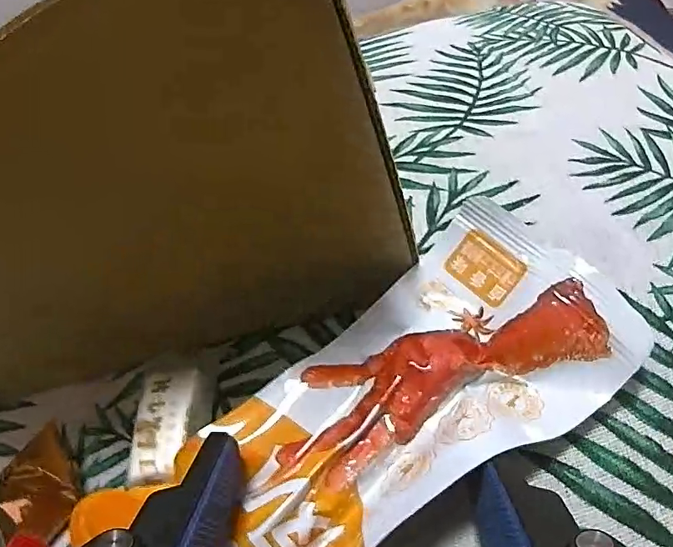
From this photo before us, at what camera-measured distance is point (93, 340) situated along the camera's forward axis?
16.8 cm

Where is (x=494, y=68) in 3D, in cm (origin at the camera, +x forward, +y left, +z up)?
(25.6, -8.5, 11.3)

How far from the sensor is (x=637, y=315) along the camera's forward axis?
5.11 inches

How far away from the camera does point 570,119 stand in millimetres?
207

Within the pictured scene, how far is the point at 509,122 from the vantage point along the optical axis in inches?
8.56

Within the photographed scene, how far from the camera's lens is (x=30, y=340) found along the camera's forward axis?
16.5 centimetres

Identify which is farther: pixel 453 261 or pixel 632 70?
pixel 632 70

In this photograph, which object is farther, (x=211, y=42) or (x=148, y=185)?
(x=148, y=185)

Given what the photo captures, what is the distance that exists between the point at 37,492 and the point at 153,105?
12.1cm

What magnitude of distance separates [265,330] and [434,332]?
0.211ft

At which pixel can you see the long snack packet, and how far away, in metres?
(449,377), 0.124 metres

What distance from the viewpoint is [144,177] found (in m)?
0.12

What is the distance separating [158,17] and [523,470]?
0.443 feet

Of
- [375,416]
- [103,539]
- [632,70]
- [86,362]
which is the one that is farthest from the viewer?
[632,70]

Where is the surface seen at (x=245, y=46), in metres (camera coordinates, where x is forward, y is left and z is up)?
(0.102, 0.020, 0.049)

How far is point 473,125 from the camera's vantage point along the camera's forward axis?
223mm

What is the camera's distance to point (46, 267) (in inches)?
5.51

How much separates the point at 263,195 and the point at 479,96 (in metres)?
0.16
